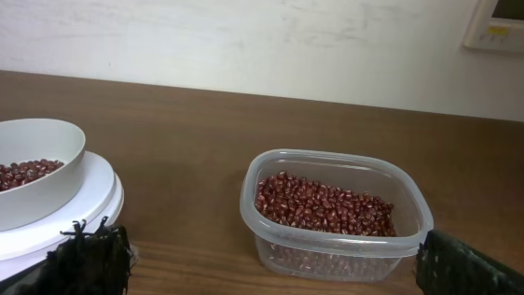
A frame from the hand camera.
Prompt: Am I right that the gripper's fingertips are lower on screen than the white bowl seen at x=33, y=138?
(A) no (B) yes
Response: B

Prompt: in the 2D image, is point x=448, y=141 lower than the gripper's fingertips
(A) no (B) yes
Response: A

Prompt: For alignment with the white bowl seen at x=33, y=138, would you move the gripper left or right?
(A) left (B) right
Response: A

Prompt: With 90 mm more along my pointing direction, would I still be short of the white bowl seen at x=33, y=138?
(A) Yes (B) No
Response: A

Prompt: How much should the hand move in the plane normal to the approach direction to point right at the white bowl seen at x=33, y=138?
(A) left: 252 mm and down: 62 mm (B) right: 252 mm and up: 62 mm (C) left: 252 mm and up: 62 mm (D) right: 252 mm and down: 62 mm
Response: A

